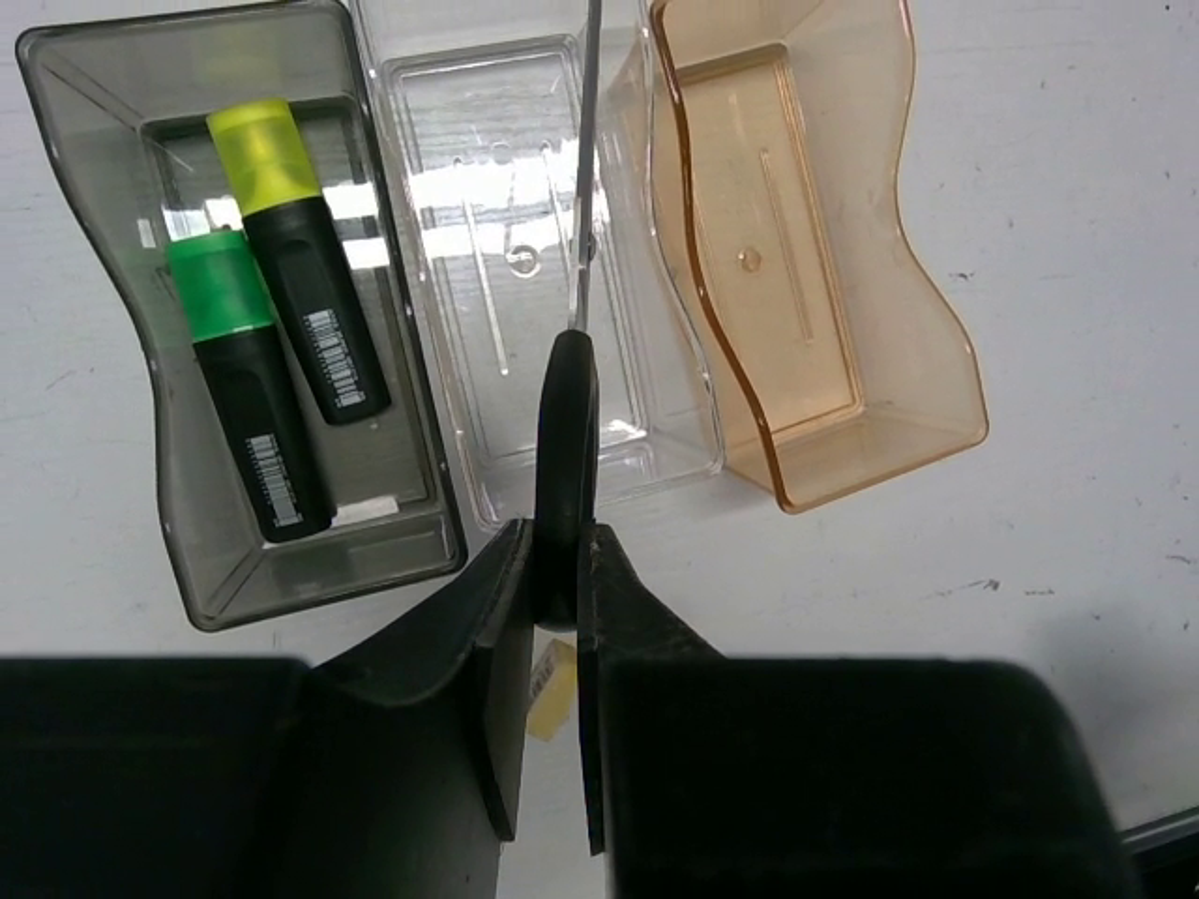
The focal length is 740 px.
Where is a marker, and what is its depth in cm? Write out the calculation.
Location: (255, 135)
Edge pixels: (246, 106), (358, 419)
Size in the image = √((358 − 246)² + (419 − 106)²) = 332 px
Actual size ≈ 10.4 cm
Distance from the camera = focal length × actual size ÷ size in the image = 740 × 10.4 ÷ 332 = 23.2 cm
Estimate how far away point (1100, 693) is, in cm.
35.9
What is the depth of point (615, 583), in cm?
10.7
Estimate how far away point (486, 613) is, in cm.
9.6
